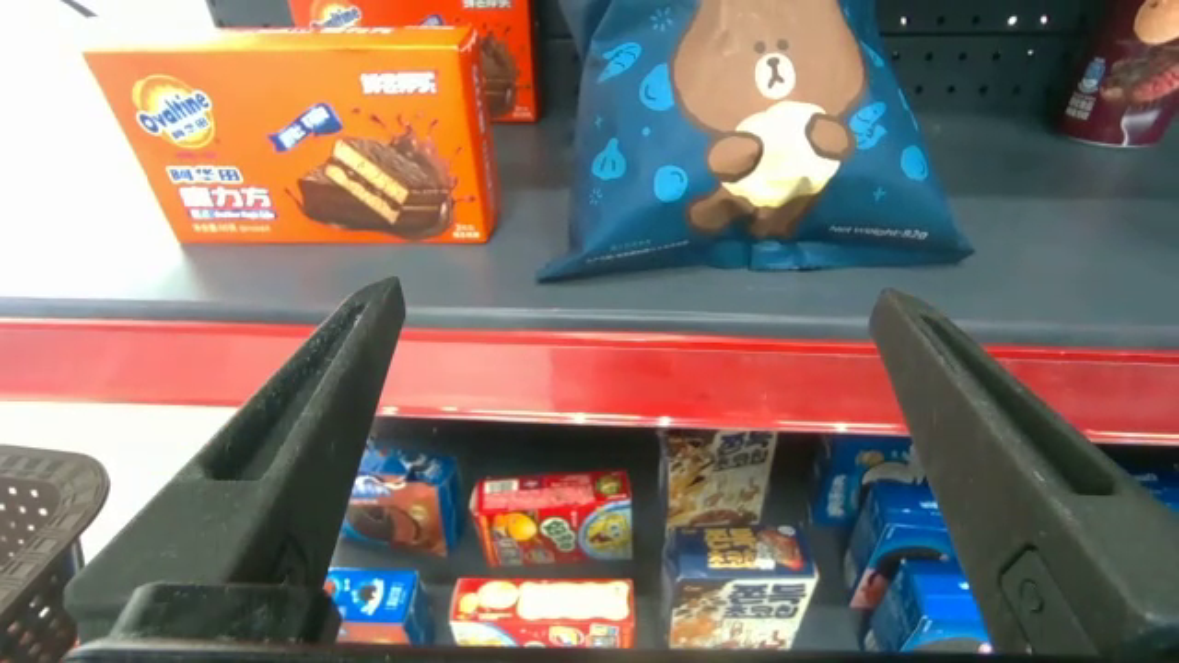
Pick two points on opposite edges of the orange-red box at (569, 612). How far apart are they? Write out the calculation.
Real size ≈ 15.6 cm
Endpoints: (450, 611), (634, 614)
Size in pixels = sqrt((634 - 450)^2 + (614 - 611)^2) = 184 px
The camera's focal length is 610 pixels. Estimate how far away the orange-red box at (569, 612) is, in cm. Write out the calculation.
Distance = focal length * real size / size in pixels = 610 * 15.6 / 184 = 51.7 cm
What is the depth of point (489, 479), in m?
0.619
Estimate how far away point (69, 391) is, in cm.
29.4
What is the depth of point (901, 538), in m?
0.522
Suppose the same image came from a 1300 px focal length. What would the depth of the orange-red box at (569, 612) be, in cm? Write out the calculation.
Distance = focal length * real size / size in pixels = 1300 * 15.6 / 184 = 110.2 cm
